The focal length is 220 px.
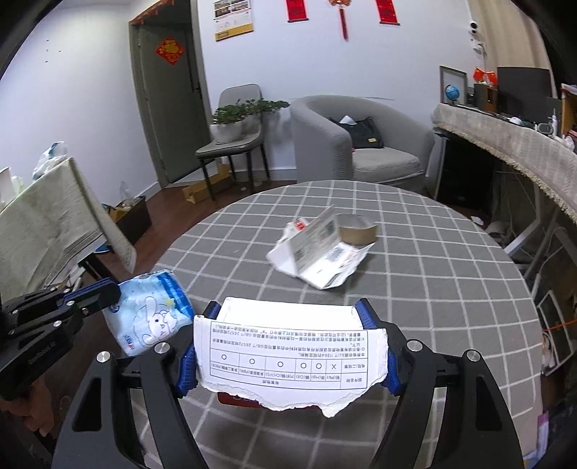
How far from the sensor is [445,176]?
1163 millimetres

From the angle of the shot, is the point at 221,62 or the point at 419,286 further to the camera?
the point at 221,62

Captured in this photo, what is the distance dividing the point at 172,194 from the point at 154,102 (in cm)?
108.7

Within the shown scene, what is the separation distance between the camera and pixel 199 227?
0.322 meters

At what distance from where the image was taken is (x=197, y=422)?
0.112m

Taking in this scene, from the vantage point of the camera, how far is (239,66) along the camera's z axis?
1246 millimetres

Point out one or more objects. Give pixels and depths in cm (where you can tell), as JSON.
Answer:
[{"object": "tape roll", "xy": [356, 228]}, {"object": "flattened white box", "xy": [317, 252], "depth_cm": 22.8}]

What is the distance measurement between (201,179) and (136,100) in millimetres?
1187

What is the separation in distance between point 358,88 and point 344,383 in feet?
5.436

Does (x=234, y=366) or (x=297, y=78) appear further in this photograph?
(x=297, y=78)

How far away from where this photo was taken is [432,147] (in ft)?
3.084

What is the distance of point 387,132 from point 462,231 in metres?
1.166

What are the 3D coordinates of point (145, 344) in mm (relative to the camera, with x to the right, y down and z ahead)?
(-118, 84, 141)

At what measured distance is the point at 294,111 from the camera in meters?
1.002

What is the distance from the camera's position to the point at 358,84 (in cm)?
117.8

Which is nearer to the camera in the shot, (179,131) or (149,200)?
(149,200)

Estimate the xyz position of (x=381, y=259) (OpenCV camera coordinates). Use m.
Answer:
(0.103, 0.018, 0.229)

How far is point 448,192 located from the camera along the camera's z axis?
1.224 meters
